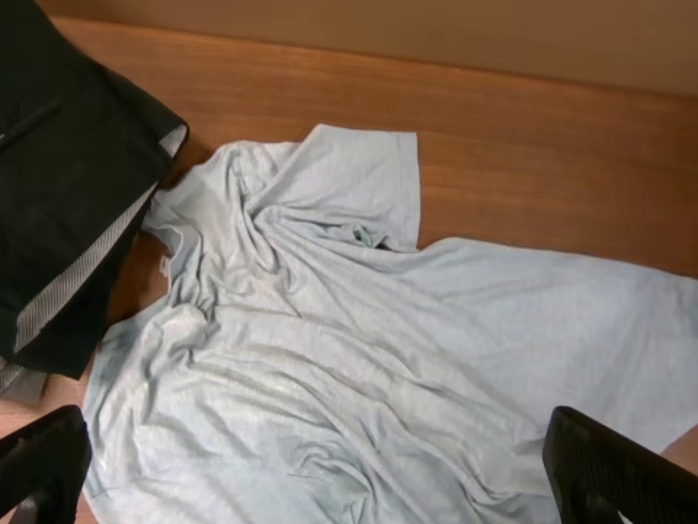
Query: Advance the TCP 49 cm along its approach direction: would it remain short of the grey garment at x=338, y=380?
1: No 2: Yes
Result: 1
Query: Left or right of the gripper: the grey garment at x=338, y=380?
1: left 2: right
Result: 2
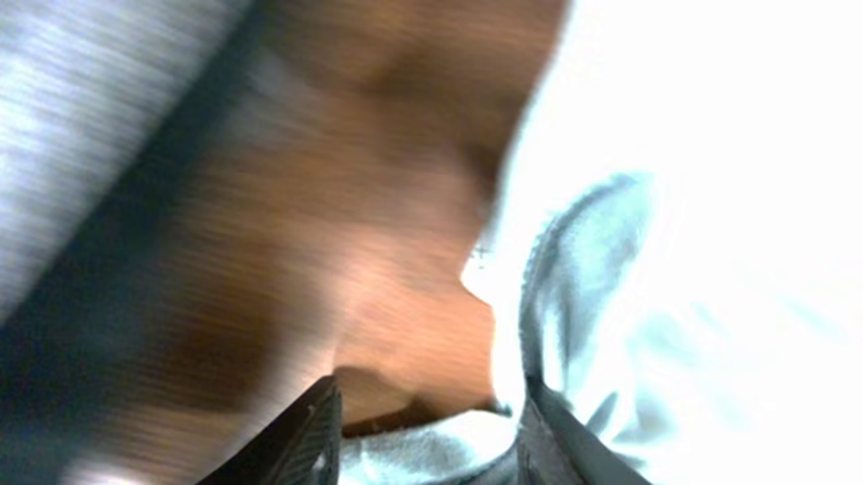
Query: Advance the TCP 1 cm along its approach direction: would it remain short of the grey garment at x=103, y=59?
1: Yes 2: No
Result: 1
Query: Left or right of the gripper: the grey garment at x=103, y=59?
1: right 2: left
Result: 2
